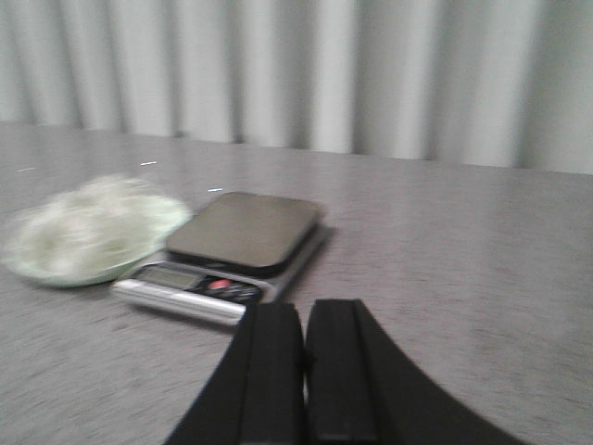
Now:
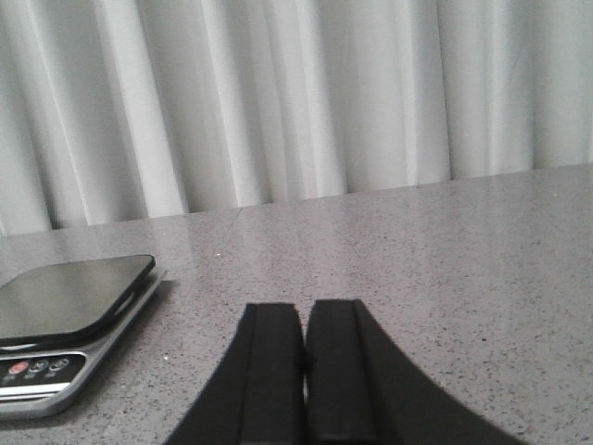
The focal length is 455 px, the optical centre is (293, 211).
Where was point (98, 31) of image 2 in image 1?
out of view
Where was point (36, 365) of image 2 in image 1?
[232, 287]
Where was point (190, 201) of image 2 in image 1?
[351, 143]
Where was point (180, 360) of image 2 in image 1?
hidden
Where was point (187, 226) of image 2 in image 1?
[346, 170]
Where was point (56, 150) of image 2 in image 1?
[245, 75]
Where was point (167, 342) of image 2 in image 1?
[325, 290]
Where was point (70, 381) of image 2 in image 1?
hidden
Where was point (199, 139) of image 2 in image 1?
[373, 86]
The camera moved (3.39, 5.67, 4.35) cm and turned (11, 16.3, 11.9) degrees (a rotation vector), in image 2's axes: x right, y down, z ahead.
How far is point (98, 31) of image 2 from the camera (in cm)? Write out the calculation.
Same point in image 1: out of view, so can't triangulate
Depth ≈ 69.0 cm
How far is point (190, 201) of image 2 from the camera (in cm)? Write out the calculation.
Same point in image 1: (351, 143)
Lens distortion: small
With the camera's turn undone = (351, 143) rotated by (-11, -16.3, -11.9) degrees = (215, 234)
Disparity in y = 234 - 201 = 33 px
Pixels from centre = 234 - 211 = 23 px
Depth = (focal length × move down - pixels from centre × move ahead) / disparity = (455 × 5.67 - 23 × 4.35) / 33 = (2579.85 - 100.05) / 33 = 2479.8 / 33 = 75.1 cm
